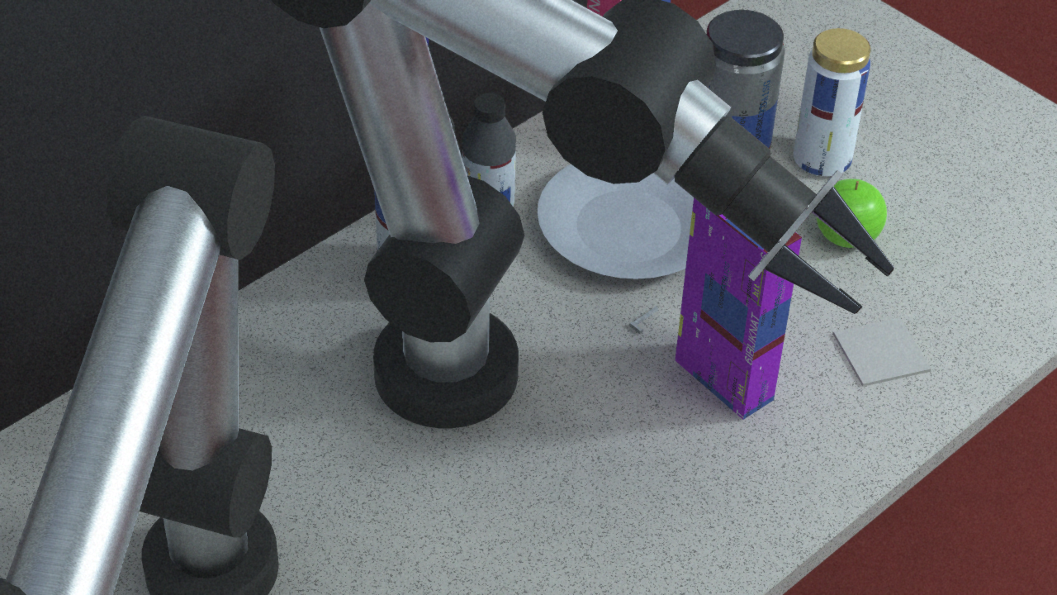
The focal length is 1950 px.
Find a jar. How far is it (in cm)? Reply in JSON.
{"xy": [831, 102], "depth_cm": 195.4}
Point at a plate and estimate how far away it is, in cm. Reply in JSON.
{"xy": [617, 224], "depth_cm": 196.8}
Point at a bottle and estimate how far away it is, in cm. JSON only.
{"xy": [490, 145], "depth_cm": 188.9}
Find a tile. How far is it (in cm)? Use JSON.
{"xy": [881, 351], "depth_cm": 185.4}
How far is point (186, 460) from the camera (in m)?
1.517
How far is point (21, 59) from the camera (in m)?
1.972
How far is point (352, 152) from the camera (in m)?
2.435
